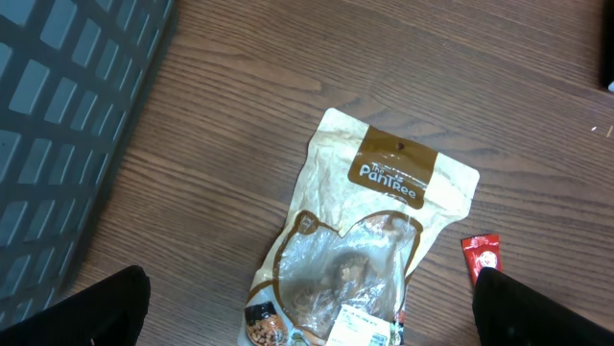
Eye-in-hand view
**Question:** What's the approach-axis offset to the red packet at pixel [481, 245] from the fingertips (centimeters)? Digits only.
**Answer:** 16.4

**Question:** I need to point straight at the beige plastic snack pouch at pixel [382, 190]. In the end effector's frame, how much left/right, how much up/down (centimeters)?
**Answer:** right: 6.4 and down: 5.9

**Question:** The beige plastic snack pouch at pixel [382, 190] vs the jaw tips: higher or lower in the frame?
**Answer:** higher

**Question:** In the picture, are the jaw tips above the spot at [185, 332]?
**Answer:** yes

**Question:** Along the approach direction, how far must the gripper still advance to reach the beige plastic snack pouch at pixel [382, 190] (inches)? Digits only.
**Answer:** 6.5

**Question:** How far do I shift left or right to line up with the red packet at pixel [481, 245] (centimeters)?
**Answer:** right: 16.5

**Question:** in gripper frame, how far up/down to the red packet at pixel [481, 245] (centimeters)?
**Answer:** down: 11.8

